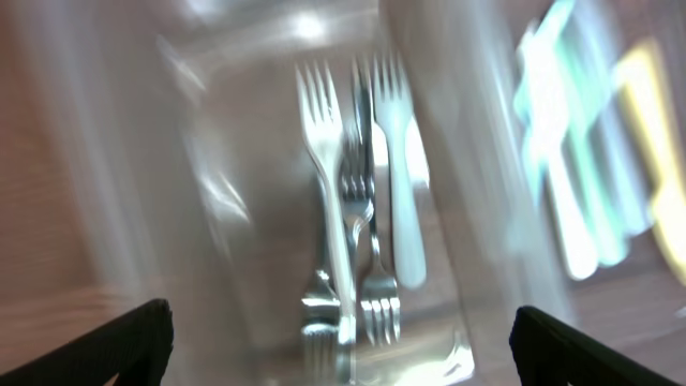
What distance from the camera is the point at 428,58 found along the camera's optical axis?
0.814 ft

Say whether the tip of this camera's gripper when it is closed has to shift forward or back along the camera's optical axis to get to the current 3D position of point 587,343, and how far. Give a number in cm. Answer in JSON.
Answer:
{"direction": "back", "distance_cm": 2.5}

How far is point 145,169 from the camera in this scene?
0.251 m

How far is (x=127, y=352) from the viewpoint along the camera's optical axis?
76mm

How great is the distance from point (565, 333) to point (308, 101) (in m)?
0.213

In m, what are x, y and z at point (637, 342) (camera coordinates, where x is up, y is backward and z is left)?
(-0.114, -0.264, -0.224)

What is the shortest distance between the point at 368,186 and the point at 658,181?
21.4cm

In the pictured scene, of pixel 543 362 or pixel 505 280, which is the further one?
pixel 505 280

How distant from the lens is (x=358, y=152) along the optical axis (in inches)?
9.92

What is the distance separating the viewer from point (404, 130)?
251 millimetres

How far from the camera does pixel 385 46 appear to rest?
9.74 inches

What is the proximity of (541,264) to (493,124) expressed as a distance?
11.0 centimetres

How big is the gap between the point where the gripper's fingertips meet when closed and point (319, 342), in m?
0.183

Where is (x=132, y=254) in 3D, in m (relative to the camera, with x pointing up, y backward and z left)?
(-0.045, -0.255, 0.156)

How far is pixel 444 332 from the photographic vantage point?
261 millimetres

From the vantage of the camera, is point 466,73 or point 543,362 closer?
point 543,362

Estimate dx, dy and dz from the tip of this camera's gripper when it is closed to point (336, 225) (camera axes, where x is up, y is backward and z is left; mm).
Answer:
(11, -160, 5)

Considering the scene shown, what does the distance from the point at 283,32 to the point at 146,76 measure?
0.338ft

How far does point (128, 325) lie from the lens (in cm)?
7.6

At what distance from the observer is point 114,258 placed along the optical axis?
255mm

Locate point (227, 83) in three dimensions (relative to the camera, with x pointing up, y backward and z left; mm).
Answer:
(79, -248, 83)

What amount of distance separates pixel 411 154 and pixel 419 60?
0.067 meters

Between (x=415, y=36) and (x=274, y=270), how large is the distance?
0.197 metres

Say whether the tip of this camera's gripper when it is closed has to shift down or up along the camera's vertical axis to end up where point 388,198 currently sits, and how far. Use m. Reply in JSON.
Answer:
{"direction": "up", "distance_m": 0.030}
